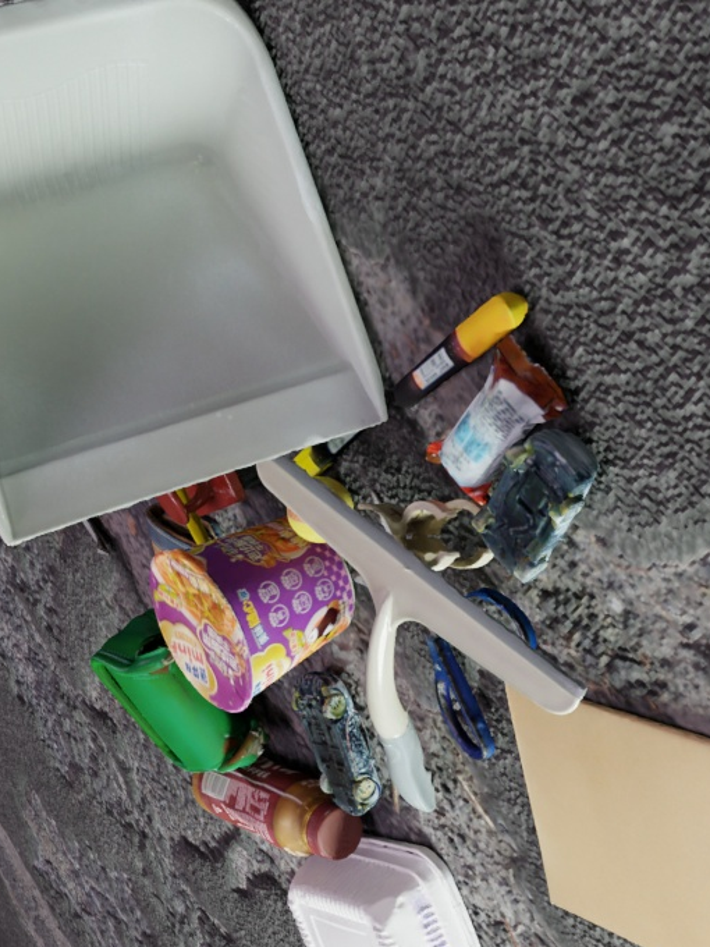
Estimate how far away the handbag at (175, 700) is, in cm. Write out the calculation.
Opposite edges: (112, 635), (238, 768)
Actual span parallel to the image plane ≈ 14.0 cm
Apparent span = √((238 − 112)² + (768 − 635)²) = 183 px
Focal length ≈ 1280 px
Distance = focal length × actual span / apparent span = 1280 × 14.0 / 183 = 97.9 cm
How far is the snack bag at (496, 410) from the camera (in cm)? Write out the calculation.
Opposite edges: (540, 365), (447, 474)
Actual span parallel to the image plane ≈ 7.0 cm
Apparent span = √((540 − 447)² + (474 − 365)²) = 143 px
Distance = focal length × actual span / apparent span = 1280 × 7.0 / 143 = 62.7 cm
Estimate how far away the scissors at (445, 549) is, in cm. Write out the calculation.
Opposite edges: (391, 503), (493, 758)
Actual span parallel to the image plane ≈ 15.9 cm
Apparent span = √((493 − 391)² + (758 − 503)²) = 275 px
Distance = focal length × actual span / apparent span = 1280 × 15.9 / 275 = 74.0 cm
